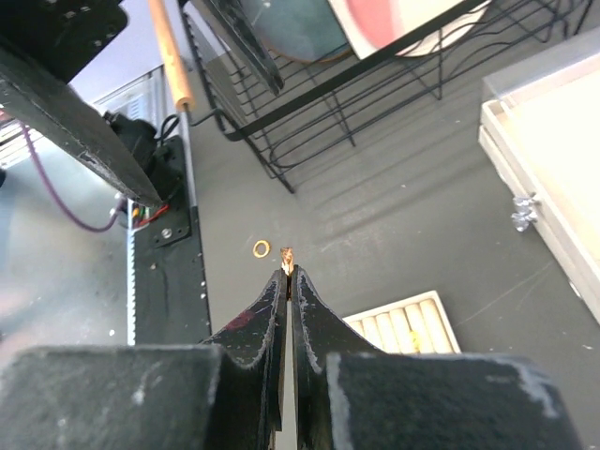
Comparing how far the surface at (502, 62) and the surface at (29, 337) are from the camera, the farther is the surface at (29, 337).
Comparing how far the surface at (420, 293) and the surface at (198, 241) are from the camera, the farther is the surface at (198, 241).
Comparing how far the surface at (87, 37) and the surface at (282, 43) are from the camera, the farther is the surface at (282, 43).
distance from the surface at (420, 293) to the surface at (282, 43) is roughly 41.1cm
The Euclidean distance from the surface at (502, 62) to the surface at (499, 260) measures 26.0cm.
A straight line from the surface at (87, 37) to the surface at (198, 241) would be 39.5cm long.
The camera sees the surface at (499, 260) at a depth of 37.5cm.
